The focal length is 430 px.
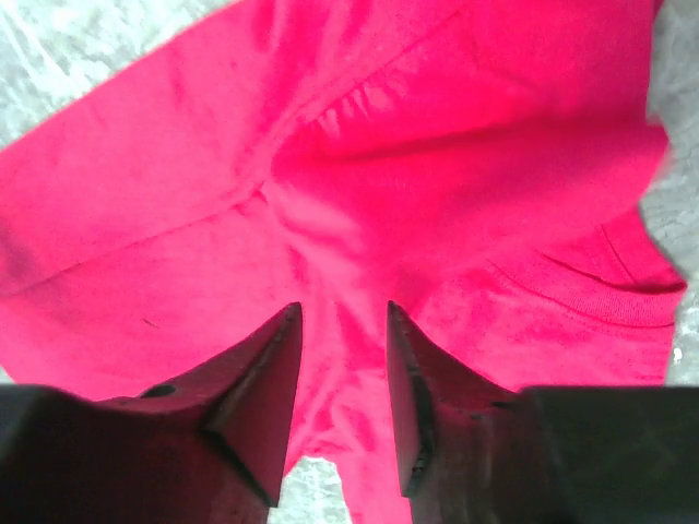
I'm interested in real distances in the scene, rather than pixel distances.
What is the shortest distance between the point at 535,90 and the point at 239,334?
25.9cm

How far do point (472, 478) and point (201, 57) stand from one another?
0.243m

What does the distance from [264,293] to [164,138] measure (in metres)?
0.119

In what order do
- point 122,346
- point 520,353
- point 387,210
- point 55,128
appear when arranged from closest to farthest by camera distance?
point 387,210 → point 520,353 → point 55,128 → point 122,346

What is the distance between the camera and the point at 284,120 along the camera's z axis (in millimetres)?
228

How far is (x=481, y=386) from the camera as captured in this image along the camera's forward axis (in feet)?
0.255

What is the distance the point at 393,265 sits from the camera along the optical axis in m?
0.237

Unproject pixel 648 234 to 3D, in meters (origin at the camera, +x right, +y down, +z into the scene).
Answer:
(0.136, -0.012, 0.199)

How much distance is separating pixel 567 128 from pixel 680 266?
0.291 ft

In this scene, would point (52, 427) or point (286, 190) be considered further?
point (286, 190)

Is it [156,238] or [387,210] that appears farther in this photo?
[156,238]

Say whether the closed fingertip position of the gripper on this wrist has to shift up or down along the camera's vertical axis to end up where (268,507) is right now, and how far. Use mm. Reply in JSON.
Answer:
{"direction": "down", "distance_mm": 40}

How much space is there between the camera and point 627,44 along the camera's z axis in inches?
6.52

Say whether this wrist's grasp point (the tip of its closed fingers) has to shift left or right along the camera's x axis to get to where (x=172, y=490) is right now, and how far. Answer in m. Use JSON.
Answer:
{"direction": "left", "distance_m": 0.020}

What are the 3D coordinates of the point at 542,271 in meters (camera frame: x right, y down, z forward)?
(0.095, 0.006, 0.220)

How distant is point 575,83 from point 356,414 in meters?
0.260

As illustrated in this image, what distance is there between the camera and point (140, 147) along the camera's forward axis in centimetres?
27.5

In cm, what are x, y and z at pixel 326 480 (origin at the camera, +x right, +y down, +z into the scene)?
(-3.0, 20.2, 39.0)

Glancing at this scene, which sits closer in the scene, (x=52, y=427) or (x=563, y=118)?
(x=52, y=427)

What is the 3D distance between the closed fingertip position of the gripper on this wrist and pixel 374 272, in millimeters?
93

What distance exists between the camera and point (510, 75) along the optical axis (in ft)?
0.600

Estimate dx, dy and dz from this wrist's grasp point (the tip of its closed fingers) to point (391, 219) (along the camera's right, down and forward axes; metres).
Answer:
(0.023, -0.039, 0.075)

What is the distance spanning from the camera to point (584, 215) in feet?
0.648

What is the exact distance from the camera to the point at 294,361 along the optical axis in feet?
0.439

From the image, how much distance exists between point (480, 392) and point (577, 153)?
0.150m

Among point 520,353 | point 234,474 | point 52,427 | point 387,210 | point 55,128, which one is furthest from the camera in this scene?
point 55,128

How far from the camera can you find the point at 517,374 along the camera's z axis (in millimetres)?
261
